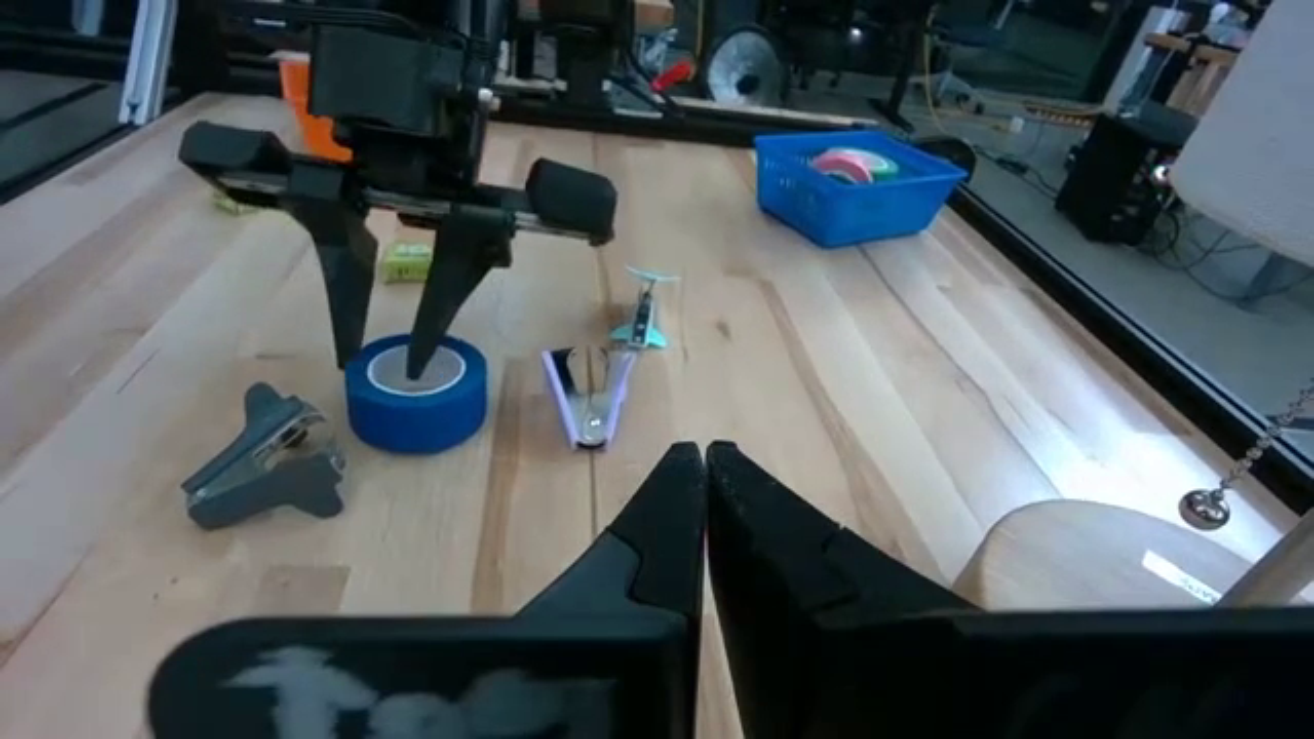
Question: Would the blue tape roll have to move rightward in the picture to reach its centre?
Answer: Yes.

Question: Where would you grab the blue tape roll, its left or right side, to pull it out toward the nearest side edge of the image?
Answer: Left.

